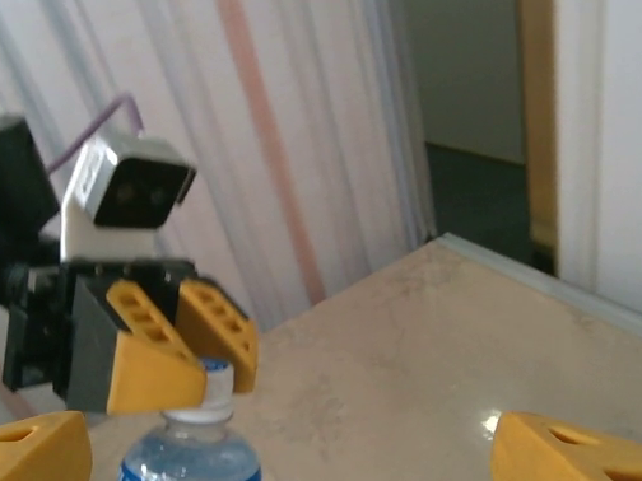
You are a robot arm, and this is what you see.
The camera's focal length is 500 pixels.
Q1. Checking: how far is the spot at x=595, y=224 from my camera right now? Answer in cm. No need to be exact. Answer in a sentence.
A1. The distance from the camera to the spot at x=595, y=224 is 77 cm.

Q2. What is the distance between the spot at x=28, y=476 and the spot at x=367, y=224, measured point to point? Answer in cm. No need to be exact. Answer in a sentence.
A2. The spot at x=367, y=224 lies at a distance from the spot at x=28, y=476 of about 90 cm.

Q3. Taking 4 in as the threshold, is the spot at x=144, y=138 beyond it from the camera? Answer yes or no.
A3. yes

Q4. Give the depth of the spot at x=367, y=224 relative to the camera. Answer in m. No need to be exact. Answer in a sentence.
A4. From the viewpoint of this photo, the spot at x=367, y=224 is 0.96 m away.

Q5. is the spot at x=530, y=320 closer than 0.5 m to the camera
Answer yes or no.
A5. no

